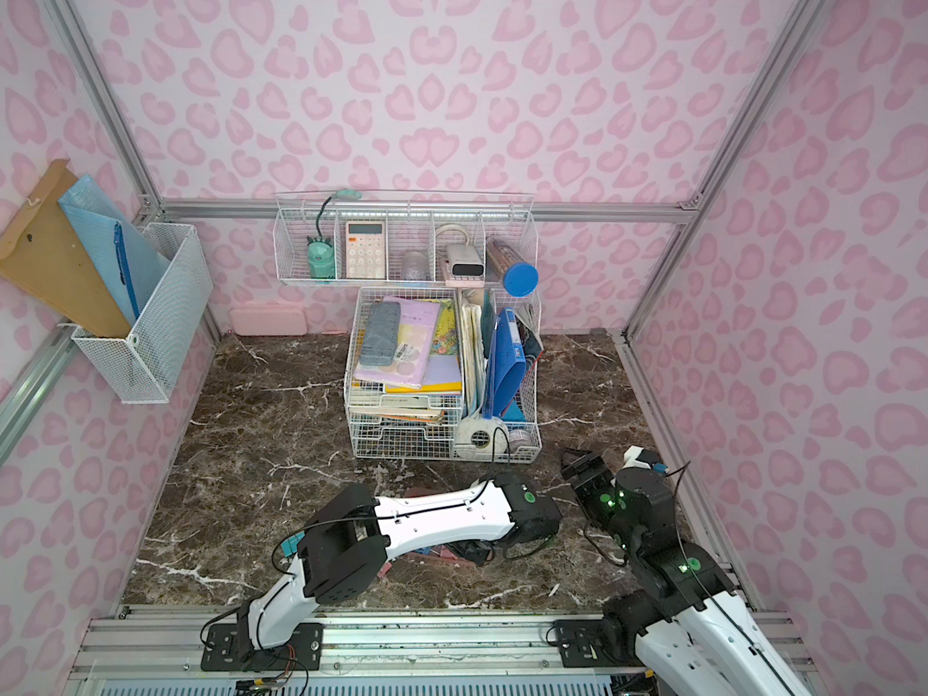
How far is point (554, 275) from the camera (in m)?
1.129
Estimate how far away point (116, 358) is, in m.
0.720
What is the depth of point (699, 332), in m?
1.005
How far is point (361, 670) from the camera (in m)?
0.726
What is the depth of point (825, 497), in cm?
71.8
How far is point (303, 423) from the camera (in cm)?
105.4
